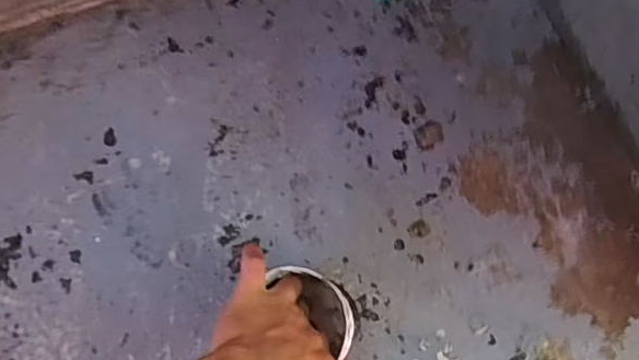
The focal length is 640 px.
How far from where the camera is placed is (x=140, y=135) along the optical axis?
633 millimetres

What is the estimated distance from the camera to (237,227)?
593 millimetres

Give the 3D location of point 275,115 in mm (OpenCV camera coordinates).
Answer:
(-40, -61, 620)

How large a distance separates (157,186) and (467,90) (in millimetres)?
305

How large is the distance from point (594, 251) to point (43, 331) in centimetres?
49.3

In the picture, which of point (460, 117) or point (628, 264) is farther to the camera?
point (460, 117)

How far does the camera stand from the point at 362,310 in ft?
1.839

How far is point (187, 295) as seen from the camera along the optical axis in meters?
0.587

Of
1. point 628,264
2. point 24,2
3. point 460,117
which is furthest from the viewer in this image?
point 24,2

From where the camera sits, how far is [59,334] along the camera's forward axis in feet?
1.944

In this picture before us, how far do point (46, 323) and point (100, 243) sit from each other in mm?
80

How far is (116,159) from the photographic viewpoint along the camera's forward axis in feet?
2.064

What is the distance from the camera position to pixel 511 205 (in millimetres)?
570

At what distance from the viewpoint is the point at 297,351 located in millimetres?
432

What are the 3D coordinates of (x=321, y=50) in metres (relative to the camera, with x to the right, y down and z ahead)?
(0.004, -0.126, 0.630)

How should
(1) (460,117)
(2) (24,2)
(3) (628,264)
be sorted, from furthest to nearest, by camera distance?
1. (2) (24,2)
2. (1) (460,117)
3. (3) (628,264)

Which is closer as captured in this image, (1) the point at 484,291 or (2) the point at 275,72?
(1) the point at 484,291

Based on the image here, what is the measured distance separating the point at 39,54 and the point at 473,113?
425mm

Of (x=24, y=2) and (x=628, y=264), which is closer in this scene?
(x=628, y=264)

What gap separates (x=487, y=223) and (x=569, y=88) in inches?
6.17

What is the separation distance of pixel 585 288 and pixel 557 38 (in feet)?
0.789

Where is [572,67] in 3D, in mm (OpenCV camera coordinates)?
(244, -109, 590)

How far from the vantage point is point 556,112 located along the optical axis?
587 mm
